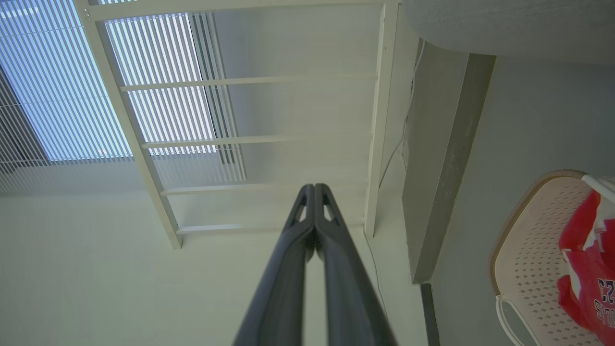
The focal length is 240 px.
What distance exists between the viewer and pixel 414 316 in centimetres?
93.8

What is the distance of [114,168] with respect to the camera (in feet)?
3.693

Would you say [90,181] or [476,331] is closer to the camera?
[476,331]

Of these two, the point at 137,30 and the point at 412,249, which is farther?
the point at 412,249

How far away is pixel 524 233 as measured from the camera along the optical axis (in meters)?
0.391

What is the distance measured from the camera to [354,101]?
0.981 m

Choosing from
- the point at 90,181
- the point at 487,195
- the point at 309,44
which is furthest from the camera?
the point at 90,181

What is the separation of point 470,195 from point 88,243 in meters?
1.578

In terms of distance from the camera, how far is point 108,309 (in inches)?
37.40

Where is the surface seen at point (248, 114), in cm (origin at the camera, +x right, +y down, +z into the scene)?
(-25.4, -24.5, 99.1)

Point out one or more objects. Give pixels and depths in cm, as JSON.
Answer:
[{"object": "basket", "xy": [523, 240], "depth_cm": 39.7}]

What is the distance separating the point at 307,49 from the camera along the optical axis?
886 mm

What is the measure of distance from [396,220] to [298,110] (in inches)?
25.46

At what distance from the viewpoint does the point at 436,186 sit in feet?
2.471

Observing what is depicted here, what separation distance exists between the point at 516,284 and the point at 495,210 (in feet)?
0.782

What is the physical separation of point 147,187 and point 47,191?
768mm

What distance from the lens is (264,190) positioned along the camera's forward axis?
107.8 cm

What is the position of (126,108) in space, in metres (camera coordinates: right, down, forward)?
(-0.600, -0.209, 0.756)
